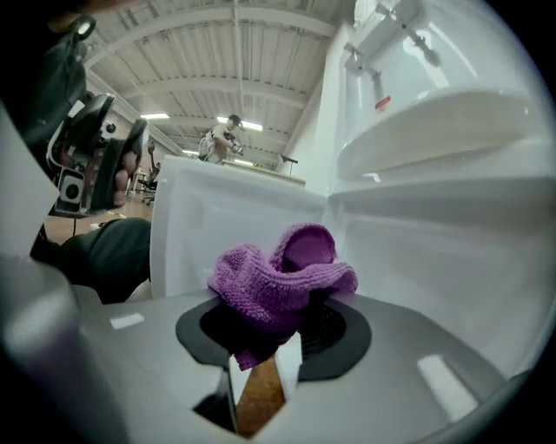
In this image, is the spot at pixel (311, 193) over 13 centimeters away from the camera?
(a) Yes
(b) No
a
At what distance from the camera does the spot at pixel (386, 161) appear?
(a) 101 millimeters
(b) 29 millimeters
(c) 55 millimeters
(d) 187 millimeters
a
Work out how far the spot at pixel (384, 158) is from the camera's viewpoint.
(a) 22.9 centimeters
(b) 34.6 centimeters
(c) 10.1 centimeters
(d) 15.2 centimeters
c
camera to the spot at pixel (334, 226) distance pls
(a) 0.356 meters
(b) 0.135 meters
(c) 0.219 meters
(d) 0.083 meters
c
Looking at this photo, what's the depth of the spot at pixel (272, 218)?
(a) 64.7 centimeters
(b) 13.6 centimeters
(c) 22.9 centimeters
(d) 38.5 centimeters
c
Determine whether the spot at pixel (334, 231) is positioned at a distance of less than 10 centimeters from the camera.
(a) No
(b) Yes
a
